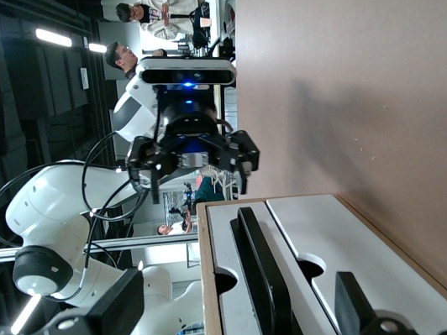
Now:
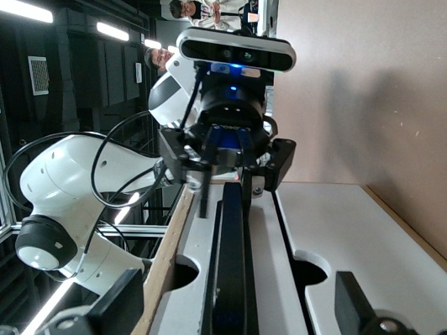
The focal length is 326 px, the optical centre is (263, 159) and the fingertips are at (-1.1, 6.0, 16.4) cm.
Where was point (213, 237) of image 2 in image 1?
[239, 250]
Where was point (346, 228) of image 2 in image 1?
[329, 233]
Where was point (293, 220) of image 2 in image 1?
[290, 230]
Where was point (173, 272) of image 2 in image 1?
[216, 280]
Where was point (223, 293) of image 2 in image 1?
[275, 288]
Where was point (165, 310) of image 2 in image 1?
[225, 306]
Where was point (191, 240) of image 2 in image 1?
[221, 255]
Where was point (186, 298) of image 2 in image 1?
[236, 296]
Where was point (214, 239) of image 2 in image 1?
[240, 252]
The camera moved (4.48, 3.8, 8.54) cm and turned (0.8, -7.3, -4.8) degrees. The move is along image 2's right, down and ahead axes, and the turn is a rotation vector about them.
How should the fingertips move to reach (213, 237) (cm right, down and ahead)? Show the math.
Match in image 1: (239, 250)
Lens distortion: small
With the camera's turn undone = (239, 250) rotated by (-0.8, 7.3, 4.8) degrees = (273, 254)
Disparity in x = 273 - 213 = 60 px
Pixels from centre = 273 - 263 = 10 px
Depth = (focal length × move right - pixels from centre × move ahead) / disparity = (326 × 4.48 - 10 × 8.54) / 60 = (1460.48 - 85.4) / 60 = 1375.08 / 60 = 22.9 cm
Right of the camera = (x - centre x) × depth / focal length = (213 - 263) × 22.9 / 326 = -3.5 cm
Down from the camera = (y - centre y) × depth / focal length = (237 - 159) × 22.9 / 326 = 5.5 cm
Offset = (right, down, depth) - fingertips = (-3.5, 5.5, 22.9) - (-1.1, 6.0, 16.4) = (-2.4, -0.5, 6.5) cm
Is that point where the fingertips would close? no
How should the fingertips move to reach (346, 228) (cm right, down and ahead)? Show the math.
Match in image 1: (329, 233)
Lens distortion: small
With the camera's turn undone = (329, 233) rotated by (-0.8, 7.3, 4.8) degrees = (367, 248)
Disparity in x = 367 - 346 = 21 px
Pixels from centre = 367 - 263 = 104 px
Depth = (focal length × move right - pixels from centre × move ahead) / disparity = (326 × 4.48 - 104 × 8.54) / 21 = (1460.48 - 888.16) / 21 = 572.32 / 21 = 27.3 cm
Right of the camera = (x - centre x) × depth / focal length = (346 - 263) × 27.3 / 326 = 7.0 cm
Down from the camera = (y - centre y) × depth / focal length = (228 - 159) × 27.3 / 326 = 5.8 cm
Offset = (right, down, depth) - fingertips = (7.0, 5.8, 27.3) - (-1.1, 6.0, 16.4) = (8.1, -0.2, 10.9) cm
Is that point where the fingertips would close? no
